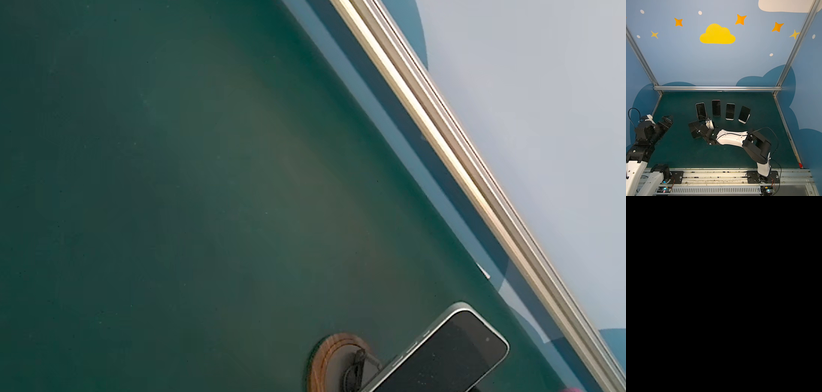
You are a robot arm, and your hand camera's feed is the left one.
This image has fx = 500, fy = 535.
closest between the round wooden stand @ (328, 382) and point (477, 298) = The round wooden stand @ (328, 382)
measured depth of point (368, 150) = 54.2cm
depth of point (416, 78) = 49.5cm
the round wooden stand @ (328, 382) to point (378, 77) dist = 29.8cm
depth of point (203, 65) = 42.9cm
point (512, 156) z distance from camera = 54.2cm
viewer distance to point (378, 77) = 53.6cm
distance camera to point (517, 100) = 50.8cm
